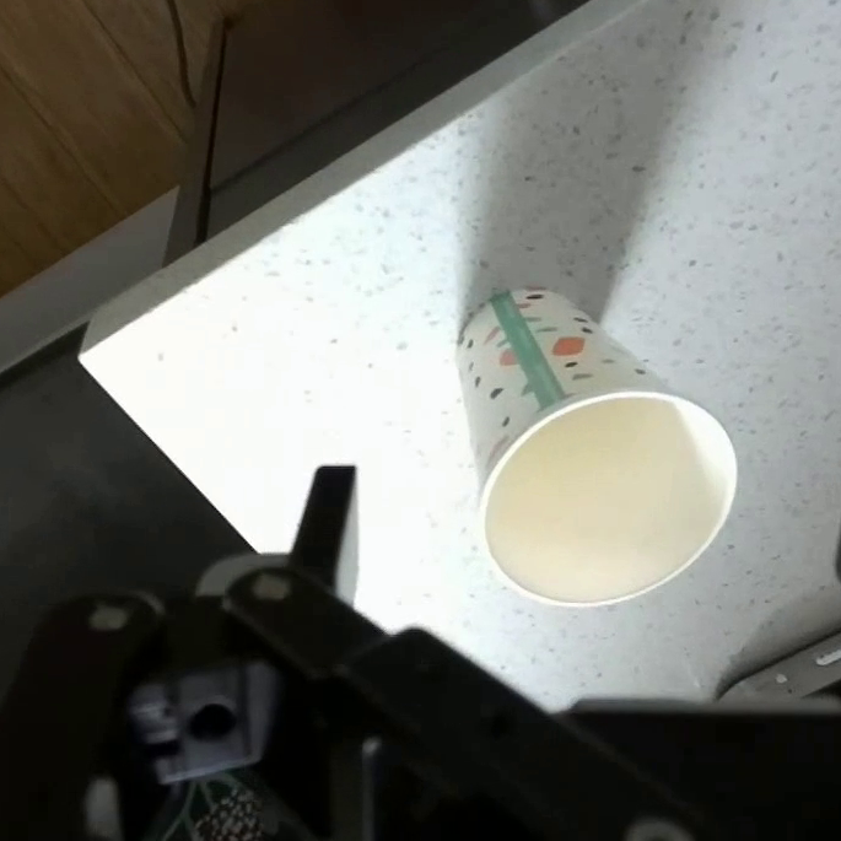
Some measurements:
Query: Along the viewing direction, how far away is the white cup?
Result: 33.1 cm.
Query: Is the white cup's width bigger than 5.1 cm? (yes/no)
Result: Yes.
